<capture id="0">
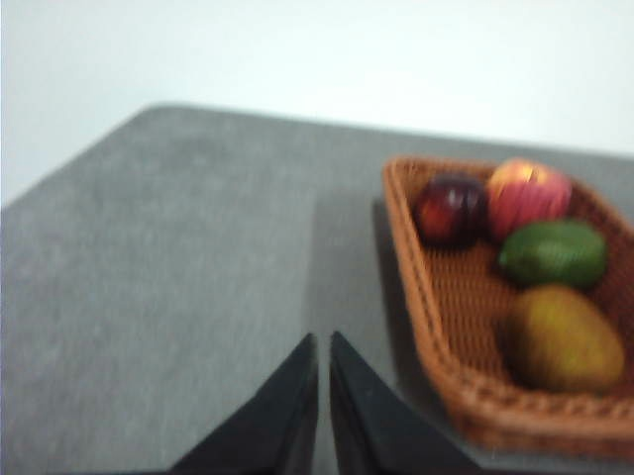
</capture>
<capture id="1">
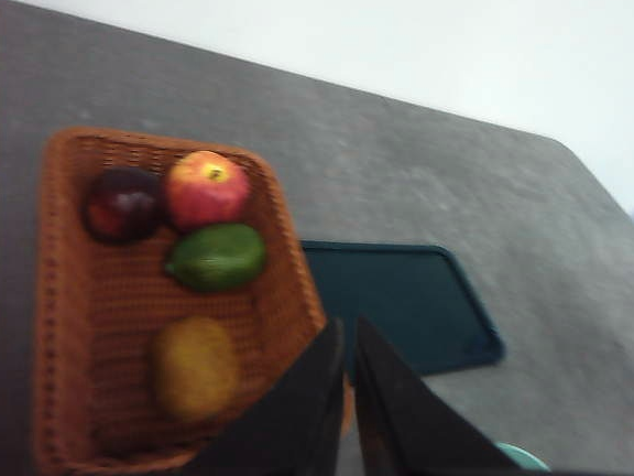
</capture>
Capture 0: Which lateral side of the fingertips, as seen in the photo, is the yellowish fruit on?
right
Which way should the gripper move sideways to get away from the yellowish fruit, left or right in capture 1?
right
